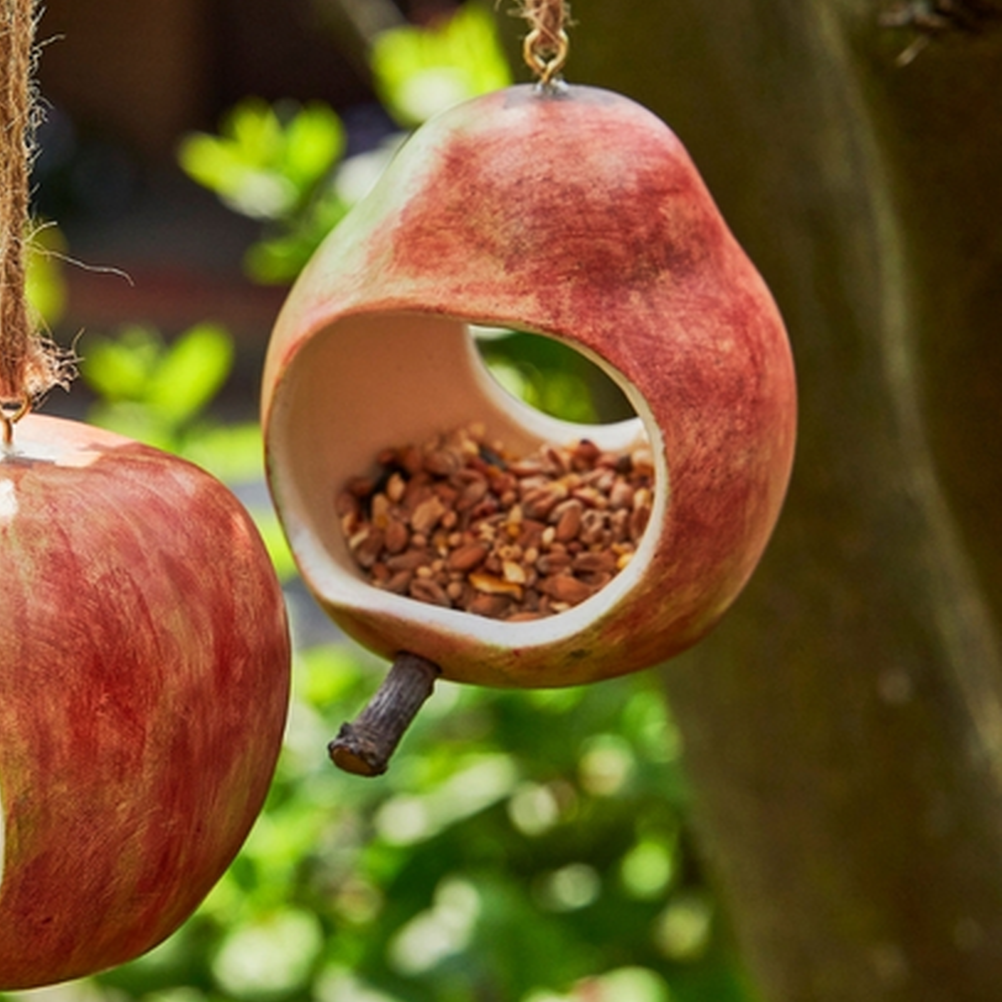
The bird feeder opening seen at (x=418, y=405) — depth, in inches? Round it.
28 inches.
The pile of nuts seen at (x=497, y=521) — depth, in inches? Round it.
26 inches.
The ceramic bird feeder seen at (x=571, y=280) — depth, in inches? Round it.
24 inches.
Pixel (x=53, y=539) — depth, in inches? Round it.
22 inches.
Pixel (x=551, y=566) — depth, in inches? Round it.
25 inches.
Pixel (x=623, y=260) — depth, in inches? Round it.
24 inches.
